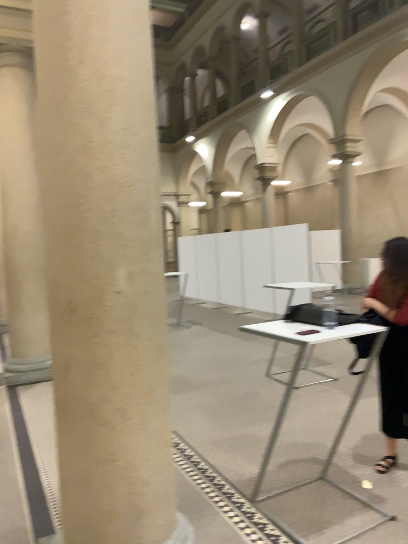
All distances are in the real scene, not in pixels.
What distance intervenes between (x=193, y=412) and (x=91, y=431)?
8.33 ft

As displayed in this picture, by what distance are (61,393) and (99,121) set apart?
1.13 meters

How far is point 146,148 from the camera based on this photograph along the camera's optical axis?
72.6 inches

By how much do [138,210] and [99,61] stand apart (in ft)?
2.04

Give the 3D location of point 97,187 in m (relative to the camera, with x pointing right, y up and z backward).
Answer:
(-0.43, 0.32, -1.86)

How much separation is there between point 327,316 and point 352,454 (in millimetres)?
1233

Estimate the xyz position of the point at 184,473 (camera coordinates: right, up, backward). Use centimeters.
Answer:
(-12, -141, -307)

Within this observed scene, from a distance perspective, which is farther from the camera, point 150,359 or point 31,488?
point 31,488

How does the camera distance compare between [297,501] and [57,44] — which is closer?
[57,44]

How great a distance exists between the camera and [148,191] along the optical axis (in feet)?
6.08

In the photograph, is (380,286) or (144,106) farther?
(380,286)

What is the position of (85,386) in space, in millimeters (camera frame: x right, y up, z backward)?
(-490, -501, -1881)

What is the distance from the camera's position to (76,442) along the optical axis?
1.89 meters

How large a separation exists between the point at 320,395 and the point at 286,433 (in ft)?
3.43

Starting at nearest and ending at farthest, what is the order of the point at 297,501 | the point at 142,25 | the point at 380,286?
the point at 142,25 < the point at 297,501 < the point at 380,286

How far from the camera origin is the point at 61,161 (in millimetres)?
1863

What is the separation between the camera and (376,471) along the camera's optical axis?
3.06m

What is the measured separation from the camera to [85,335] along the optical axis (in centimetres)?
189

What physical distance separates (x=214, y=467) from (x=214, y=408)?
119 cm

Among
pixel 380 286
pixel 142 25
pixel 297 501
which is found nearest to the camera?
pixel 142 25

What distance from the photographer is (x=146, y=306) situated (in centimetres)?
189

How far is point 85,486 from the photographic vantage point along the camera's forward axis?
1.92 metres

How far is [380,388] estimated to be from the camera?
312 cm
